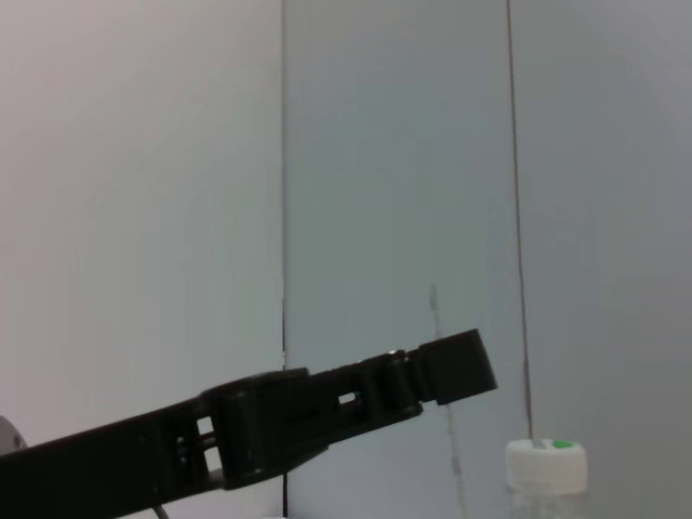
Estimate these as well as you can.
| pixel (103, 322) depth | 73.4 cm |
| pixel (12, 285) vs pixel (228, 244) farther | pixel (228, 244) |
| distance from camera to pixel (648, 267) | 47.8 cm |
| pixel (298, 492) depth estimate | 82.7 cm |
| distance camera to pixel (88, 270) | 72.8 cm |
